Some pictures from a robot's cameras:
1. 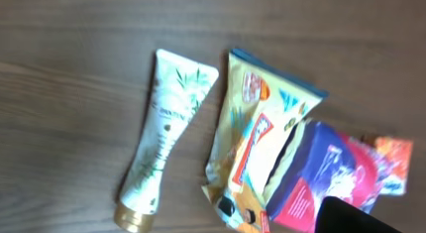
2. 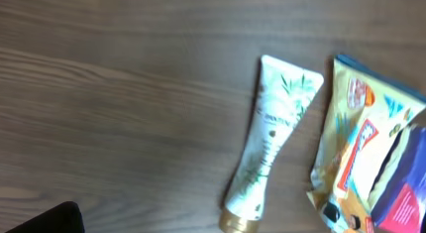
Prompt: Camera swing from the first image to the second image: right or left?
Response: left

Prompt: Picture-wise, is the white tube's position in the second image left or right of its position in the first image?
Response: right

